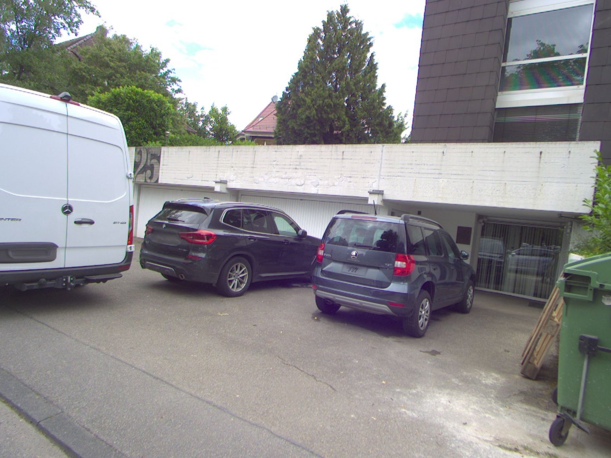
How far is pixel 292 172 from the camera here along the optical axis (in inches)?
425

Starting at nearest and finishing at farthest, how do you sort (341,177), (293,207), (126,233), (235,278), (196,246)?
(126,233) → (196,246) → (235,278) → (341,177) → (293,207)

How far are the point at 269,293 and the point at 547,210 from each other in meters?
5.75

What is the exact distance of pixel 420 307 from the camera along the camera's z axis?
5.11m

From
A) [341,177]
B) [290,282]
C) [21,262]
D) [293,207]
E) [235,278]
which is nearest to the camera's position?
[21,262]

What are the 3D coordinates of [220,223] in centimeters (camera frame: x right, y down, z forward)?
(-145, -9, 656)

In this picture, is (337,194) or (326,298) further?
(337,194)

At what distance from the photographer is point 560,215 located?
24.4ft

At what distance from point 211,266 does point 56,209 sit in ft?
7.36

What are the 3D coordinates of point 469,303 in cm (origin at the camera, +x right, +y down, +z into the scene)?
(325, 142, 727)

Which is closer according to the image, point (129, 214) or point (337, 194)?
point (129, 214)

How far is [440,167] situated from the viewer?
27.9 ft

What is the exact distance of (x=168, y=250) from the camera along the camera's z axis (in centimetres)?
641

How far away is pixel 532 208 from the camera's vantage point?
24.5ft

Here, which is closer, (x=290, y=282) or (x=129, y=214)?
(x=129, y=214)

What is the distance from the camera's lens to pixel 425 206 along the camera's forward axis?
9878mm

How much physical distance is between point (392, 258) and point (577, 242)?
16.2 feet

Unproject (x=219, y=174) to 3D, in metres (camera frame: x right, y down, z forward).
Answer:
(-2.80, -1.71, 12.48)

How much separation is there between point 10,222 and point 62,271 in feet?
2.50

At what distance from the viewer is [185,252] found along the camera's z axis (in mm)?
6193

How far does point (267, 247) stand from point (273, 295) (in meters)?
0.90

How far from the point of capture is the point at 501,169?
7.80 metres

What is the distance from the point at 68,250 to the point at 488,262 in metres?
9.99
